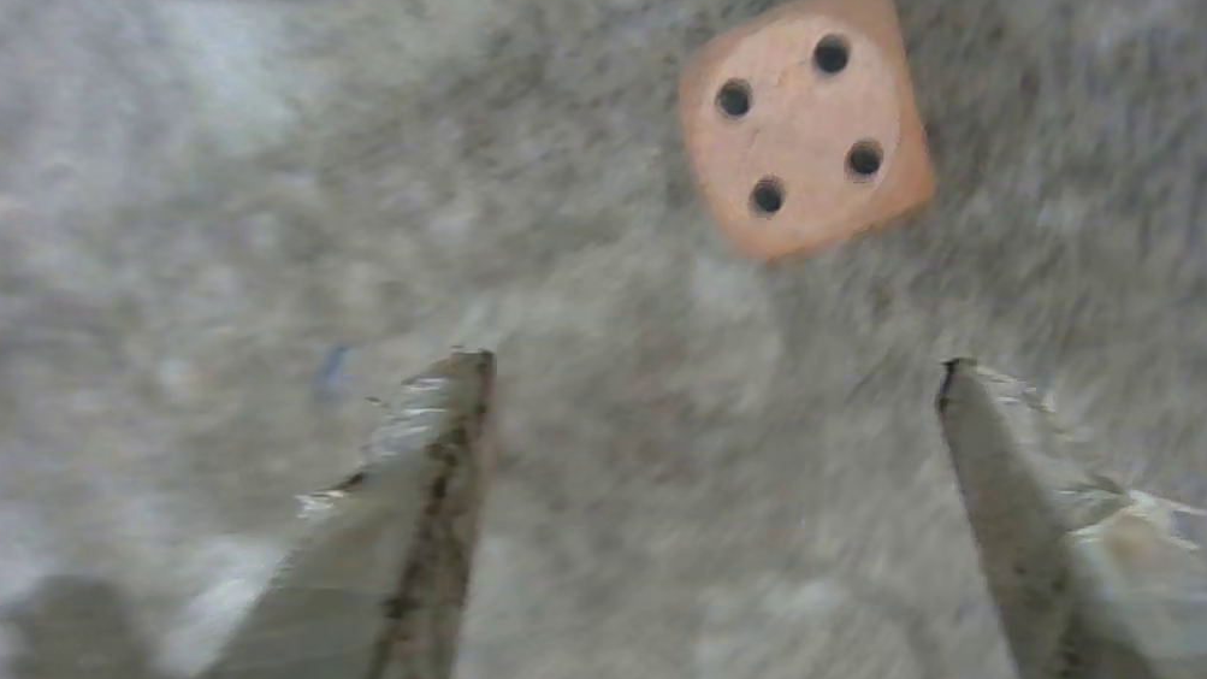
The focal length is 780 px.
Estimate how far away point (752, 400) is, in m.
0.237
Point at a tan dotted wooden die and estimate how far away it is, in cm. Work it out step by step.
Pixel: (803, 129)
Opposite edges: (689, 155), (912, 94)
Span in the image = √((912 - 689)² + (155 - 94)²) = 231 px
Real span ≈ 4.5 cm
Depth = focal length · real span / span in the image = 780 · 4.5 / 231 = 15.2 cm
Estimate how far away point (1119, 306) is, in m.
0.195
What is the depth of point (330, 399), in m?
0.291
